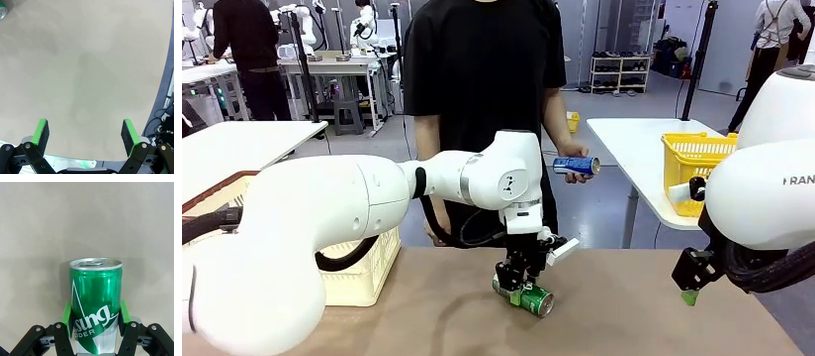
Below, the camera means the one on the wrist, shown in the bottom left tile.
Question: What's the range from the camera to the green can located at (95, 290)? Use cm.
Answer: The estimated depth of the green can located at (95, 290) from the camera is 10.8 cm.

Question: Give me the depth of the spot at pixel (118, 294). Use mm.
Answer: The distance between the lens and the spot at pixel (118, 294) is 117 mm.

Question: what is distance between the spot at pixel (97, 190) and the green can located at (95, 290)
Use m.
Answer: The green can located at (95, 290) lies at a distance from the spot at pixel (97, 190) of about 0.111 m.

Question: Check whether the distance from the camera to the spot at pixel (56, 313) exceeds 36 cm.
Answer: No

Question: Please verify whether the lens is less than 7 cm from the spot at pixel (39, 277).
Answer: No

